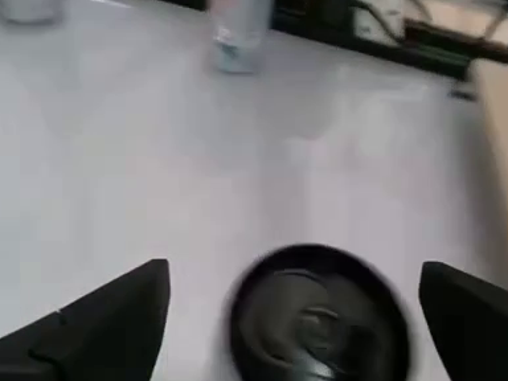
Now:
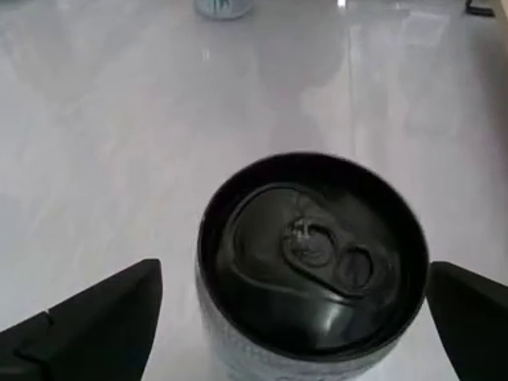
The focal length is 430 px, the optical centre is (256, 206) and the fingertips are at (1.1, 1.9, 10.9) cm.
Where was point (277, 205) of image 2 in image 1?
[292, 290]
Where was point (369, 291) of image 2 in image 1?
[367, 371]
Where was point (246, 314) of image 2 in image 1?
out of view
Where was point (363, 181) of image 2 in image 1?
[362, 275]
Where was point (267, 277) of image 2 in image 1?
[282, 355]
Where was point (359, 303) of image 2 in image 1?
out of view
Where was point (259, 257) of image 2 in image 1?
[276, 336]
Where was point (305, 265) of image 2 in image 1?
[314, 347]
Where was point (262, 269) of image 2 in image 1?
[278, 347]
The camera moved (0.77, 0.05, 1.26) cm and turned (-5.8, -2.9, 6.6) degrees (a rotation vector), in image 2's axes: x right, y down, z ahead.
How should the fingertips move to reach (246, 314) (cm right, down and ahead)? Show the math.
Match in image 1: out of view, so can't triangulate
Depth by eye ≈ 10.6 cm
Right of the camera = (x - centre x) · depth / focal length = (246 - 256) · 10.6 / 430 = -0.2 cm
Down from the camera = (y - centre y) · depth / focal length = (314 - 206) · 10.6 / 430 = 2.7 cm
From the fingertips = (right, down, depth) - fingertips = (-0.2, 2.7, 10.6) - (1.1, 1.9, 10.9) = (-1.3, 0.8, -0.3) cm
Between the fingers? yes
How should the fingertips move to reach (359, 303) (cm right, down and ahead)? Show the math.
Match in image 1: out of view, so can't triangulate
Depth by eye ≈ 10.6 cm
Right of the camera = (x - centre x) · depth / focal length = (359 - 256) · 10.6 / 430 = 2.5 cm
Down from the camera = (y - centre y) · depth / focal length = (303 - 206) · 10.6 / 430 = 2.4 cm
From the fingertips = (right, down, depth) - fingertips = (2.5, 2.4, 10.6) - (1.1, 1.9, 10.9) = (1.4, 0.5, -0.3) cm
Between the fingers? yes
